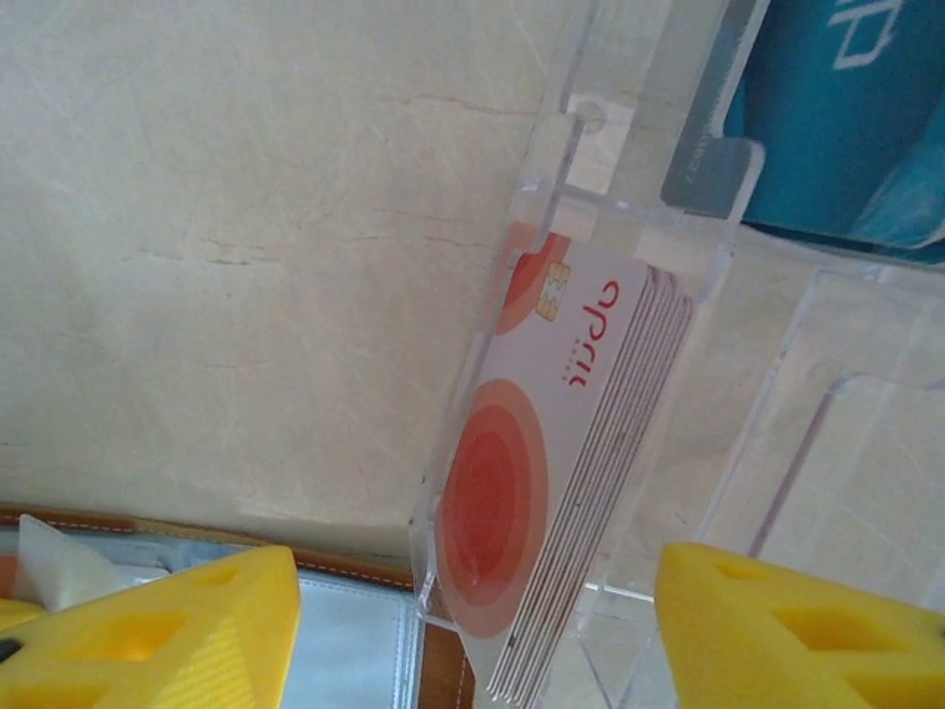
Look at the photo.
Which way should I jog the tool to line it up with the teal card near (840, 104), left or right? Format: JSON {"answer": "right"}
